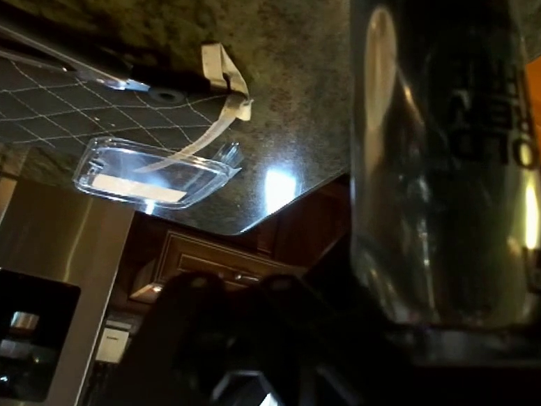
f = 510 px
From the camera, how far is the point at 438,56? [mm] About 116 mm
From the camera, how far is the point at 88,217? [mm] About 1600 mm
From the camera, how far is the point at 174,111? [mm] About 382 mm
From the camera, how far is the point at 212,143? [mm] About 450 mm
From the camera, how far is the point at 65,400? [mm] About 1427 mm
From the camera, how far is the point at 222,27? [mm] About 323 mm
